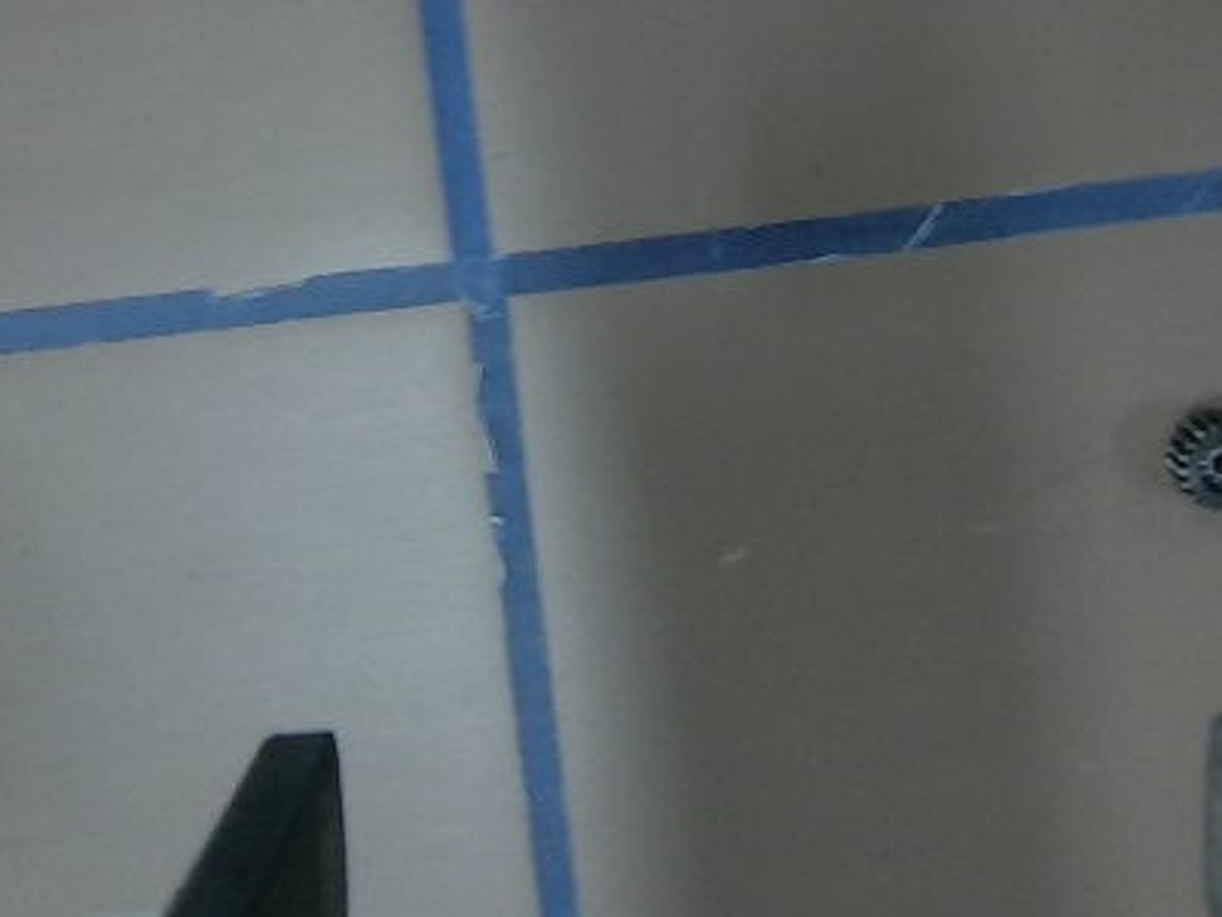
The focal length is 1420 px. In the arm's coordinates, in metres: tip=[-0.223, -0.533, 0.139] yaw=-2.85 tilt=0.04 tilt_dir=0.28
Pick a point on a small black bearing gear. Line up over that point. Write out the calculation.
Small black bearing gear: at (1217, 450)
Going straight down, the gripper lands at: (739, 410)
Offset right in the picture ≈ 0.111 m
Offset up in the picture ≈ -0.010 m
Picture right, in the arm's axes = (cos(yaw), sin(yaw)) = (cos(-2.85), sin(-2.85)) = (-0.958, -0.287)
Picture up, in the arm's axes = (-sin(yaw), cos(yaw)) = (0.287, -0.958)
Move = offset right · picture right + offset up · picture up = 0.111 · (-0.958, -0.287) + (-0.010) · (0.287, -0.958) = (-0.109, -0.022) m
New position = tip + move = (-0.223, -0.533) + (-0.109, -0.022) = (-0.332, -0.555) m
Distance to move = √((-0.109)² + (-0.022)²) = 0.111 m
Lined up before moving (within 0.02 m)? 0.111 ≥ 0.02, so no
